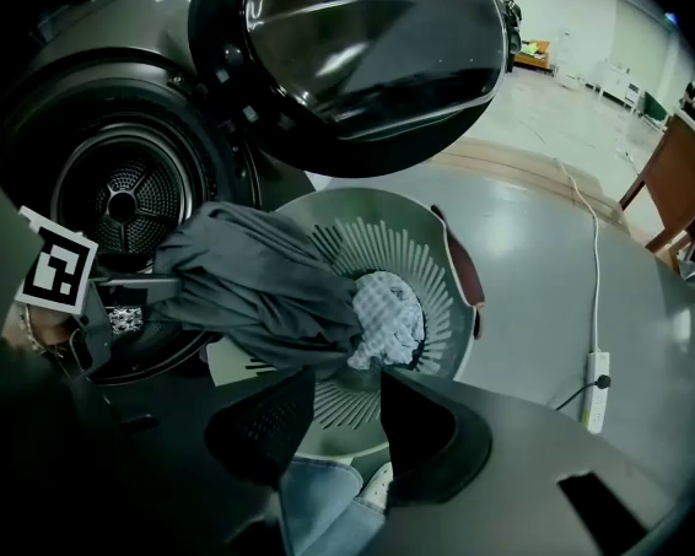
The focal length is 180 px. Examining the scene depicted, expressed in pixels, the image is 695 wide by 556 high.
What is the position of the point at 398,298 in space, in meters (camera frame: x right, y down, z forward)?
(0.099, 0.040, 0.350)

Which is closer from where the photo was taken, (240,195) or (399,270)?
(240,195)

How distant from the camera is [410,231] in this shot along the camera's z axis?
24.5 centimetres

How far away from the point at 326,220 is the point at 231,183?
174 millimetres

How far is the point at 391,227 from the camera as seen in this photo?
27.4 cm

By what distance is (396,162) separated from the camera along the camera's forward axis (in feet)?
1.030

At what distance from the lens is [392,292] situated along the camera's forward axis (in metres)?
0.359

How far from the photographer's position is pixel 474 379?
1.054 feet

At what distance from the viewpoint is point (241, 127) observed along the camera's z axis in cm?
20.0

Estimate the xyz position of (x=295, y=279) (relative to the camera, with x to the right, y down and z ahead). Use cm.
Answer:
(-8.6, 0.2, 29.7)

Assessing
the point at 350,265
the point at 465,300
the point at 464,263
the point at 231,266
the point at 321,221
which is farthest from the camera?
the point at 350,265

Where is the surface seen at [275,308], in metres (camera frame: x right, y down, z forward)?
(-0.115, 0.049, 0.283)

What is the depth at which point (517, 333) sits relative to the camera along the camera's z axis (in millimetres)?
319

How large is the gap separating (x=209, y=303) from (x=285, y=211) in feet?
0.619

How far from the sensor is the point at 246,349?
279 mm

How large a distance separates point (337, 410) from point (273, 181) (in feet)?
1.361

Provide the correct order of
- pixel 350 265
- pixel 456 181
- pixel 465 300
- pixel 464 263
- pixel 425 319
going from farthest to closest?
pixel 456 181 → pixel 350 265 → pixel 425 319 → pixel 464 263 → pixel 465 300

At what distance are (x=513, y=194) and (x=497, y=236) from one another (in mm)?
208

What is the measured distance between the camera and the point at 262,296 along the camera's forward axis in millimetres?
274

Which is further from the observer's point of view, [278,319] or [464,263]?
[278,319]

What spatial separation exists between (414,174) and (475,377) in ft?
2.195

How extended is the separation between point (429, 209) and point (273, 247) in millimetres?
231

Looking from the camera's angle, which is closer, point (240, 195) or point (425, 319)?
point (240, 195)
